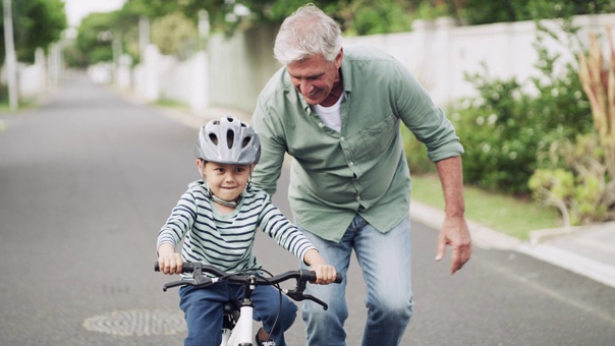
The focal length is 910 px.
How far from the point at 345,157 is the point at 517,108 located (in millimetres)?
7864

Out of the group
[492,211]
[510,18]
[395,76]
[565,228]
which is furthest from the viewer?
[510,18]

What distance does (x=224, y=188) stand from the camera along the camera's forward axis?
343cm

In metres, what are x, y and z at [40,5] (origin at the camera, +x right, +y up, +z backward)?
(-15.42, 9.66, -52.18)

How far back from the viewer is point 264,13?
23.8 metres

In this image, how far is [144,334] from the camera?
5.72 meters

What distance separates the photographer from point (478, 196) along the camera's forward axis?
11298mm

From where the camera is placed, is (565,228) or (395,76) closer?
(395,76)

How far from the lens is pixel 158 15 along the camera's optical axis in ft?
97.7

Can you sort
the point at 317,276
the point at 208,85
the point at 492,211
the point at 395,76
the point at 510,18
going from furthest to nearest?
the point at 208,85
the point at 510,18
the point at 492,211
the point at 395,76
the point at 317,276

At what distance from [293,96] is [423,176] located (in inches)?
381

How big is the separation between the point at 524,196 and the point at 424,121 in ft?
25.1

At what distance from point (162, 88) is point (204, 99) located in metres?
19.3

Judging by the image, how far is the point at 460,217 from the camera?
3886mm

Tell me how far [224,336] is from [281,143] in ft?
2.94

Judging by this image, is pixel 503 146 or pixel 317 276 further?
pixel 503 146

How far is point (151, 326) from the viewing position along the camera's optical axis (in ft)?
19.4

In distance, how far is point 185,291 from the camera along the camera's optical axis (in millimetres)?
3540

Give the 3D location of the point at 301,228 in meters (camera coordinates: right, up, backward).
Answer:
(-0.03, -0.25, -4.10)

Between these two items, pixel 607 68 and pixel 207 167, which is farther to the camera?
pixel 607 68

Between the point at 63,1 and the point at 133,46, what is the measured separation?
13.6 m

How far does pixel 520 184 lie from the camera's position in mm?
11044

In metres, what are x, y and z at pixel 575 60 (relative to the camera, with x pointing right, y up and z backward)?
(3.16, 1.33, -10.71)
